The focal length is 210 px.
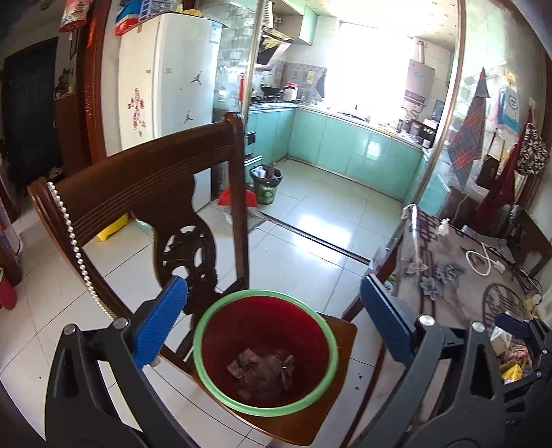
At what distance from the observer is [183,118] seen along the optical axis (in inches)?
43.62

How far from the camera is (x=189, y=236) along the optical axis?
0.389 m

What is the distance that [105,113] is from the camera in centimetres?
99.5

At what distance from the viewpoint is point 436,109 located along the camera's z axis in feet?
5.961

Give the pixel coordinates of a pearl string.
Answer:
[74,241]

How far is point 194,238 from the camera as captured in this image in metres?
0.405

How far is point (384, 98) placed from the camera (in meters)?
2.228

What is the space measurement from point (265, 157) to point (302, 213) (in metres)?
0.904

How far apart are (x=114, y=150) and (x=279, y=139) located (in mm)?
1843

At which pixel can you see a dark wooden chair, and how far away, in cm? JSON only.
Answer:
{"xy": [145, 179], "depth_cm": 26.8}

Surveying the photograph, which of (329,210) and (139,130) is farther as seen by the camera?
(329,210)

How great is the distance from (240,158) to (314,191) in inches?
72.75

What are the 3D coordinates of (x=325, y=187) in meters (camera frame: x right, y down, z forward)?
(0.559, -0.415, 2.333)

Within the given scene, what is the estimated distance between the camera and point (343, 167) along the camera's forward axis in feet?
8.439

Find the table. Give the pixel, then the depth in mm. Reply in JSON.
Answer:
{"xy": [449, 276], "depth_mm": 386}

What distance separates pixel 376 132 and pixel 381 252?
166.7 centimetres

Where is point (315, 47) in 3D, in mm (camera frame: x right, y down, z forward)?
(588, -2561, 2269)

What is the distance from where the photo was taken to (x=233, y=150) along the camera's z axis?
42.7 centimetres

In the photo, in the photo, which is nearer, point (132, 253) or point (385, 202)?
point (132, 253)

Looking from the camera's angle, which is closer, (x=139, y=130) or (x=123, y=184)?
(x=123, y=184)
